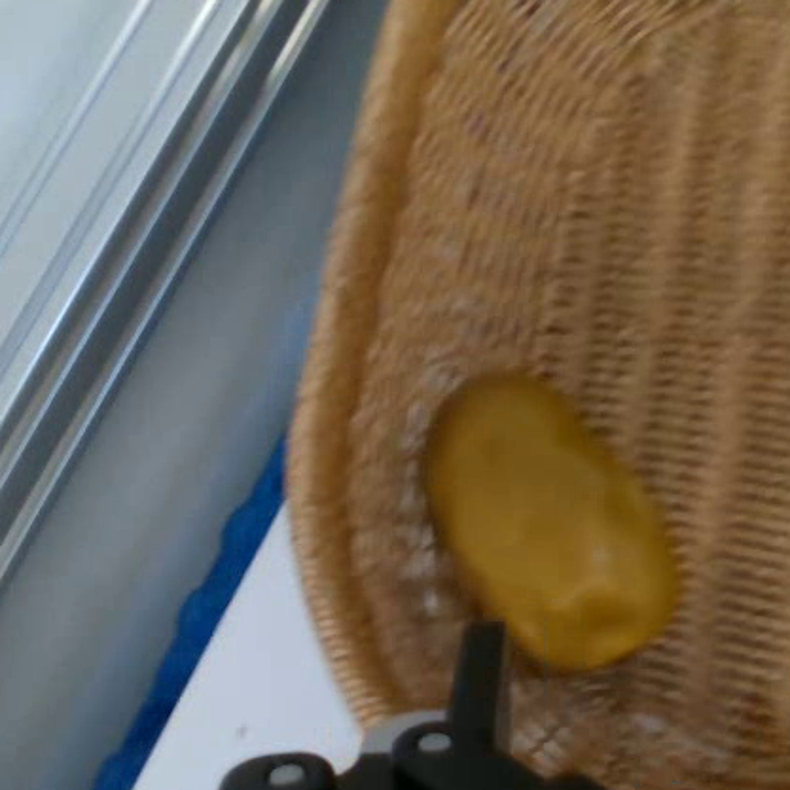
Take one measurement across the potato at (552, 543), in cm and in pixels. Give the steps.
Physical size ≈ 9.1 cm
Endpoints: (439, 410), (641, 646)
Apparent size = √((641 − 439)² + (646 − 410)²) = 311 px
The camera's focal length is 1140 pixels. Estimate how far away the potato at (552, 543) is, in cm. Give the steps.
Distance from the camera = focal length × physical size / apparent size = 1140 × 9.1 / 311 = 33.4 cm
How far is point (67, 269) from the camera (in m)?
0.46
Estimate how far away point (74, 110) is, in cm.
47.3
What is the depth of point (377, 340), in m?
0.35
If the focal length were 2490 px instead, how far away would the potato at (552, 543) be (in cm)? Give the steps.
Distance from the camera = focal length × physical size / apparent size = 2490 × 9.1 / 311 = 72.9 cm
